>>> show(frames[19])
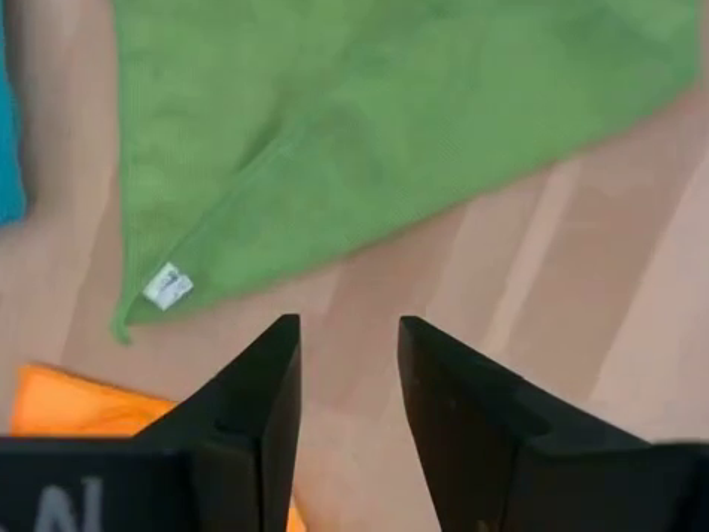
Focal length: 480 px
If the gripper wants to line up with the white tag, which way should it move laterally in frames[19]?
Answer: left
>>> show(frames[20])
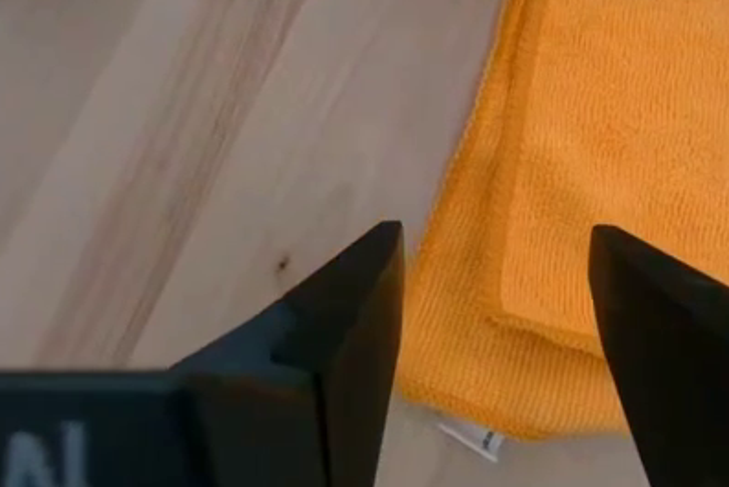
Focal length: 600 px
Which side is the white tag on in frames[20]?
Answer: right
